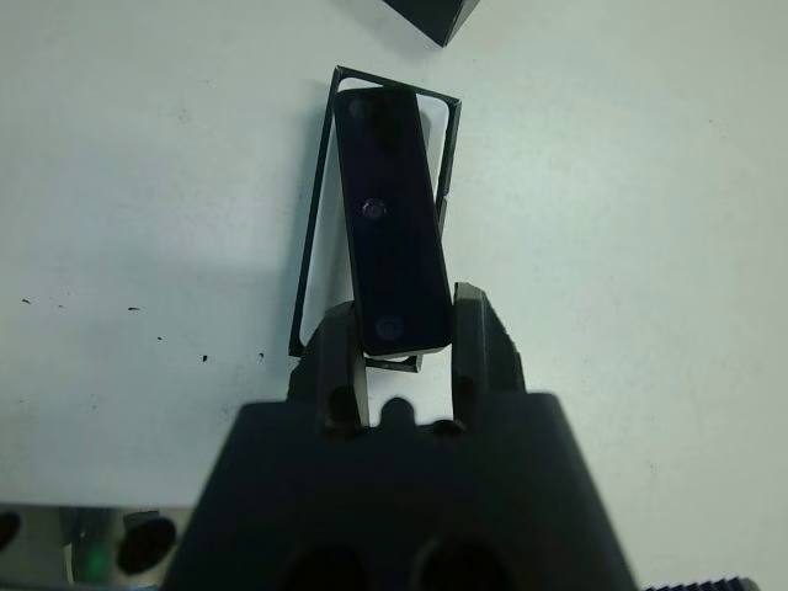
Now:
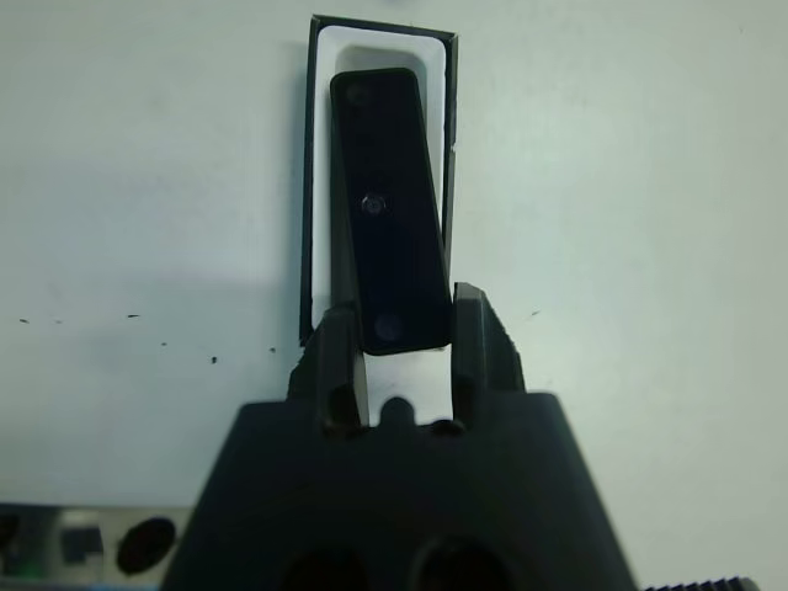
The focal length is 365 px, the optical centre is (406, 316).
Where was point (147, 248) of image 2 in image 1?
[155, 248]
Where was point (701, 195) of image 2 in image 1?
[653, 262]
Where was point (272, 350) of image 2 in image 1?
[261, 355]
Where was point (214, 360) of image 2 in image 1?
[205, 358]
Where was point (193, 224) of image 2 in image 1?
[203, 232]
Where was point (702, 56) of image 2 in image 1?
[669, 142]
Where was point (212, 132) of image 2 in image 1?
[232, 151]
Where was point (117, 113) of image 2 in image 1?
[143, 120]
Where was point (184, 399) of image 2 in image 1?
[170, 393]
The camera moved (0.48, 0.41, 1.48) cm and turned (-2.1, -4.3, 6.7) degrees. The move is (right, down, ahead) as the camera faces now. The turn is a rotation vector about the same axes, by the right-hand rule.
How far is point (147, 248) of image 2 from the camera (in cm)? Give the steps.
In image 1: (155, 248)
Lens distortion: small
Corrected for the turn = (155, 248) rotated by (2.1, 4.3, -6.7) degrees = (185, 265)
Parallax in x = 185 - 147 = 38 px
Pixels from centre = 185 - 406 = -221 px
Depth = (focal length * move right - pixels from centre * move ahead) / parallax = (365 * 0.48 - (-221) * 1.48) / 38 = (175.2 - (-327.08)) / 38 = 502.28 / 38 = 13.2 cm
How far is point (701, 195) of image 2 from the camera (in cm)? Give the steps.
In image 1: (653, 262)
Lens distortion: small
Corrected for the turn = (653, 262) rotated by (2.1, 4.3, -6.7) degrees = (688, 213)
Parallax in y = 213 - 195 = 18 px
Pixels from centre = 213 - 316 = -103 px
Depth = (focal length * move down - pixels from centre * move ahead) / parallax = (365 * 0.41 - (-103) * 1.48) / 18 = (149.65 - (-152.44)) / 18 = 302.09 / 18 = 16.8 cm
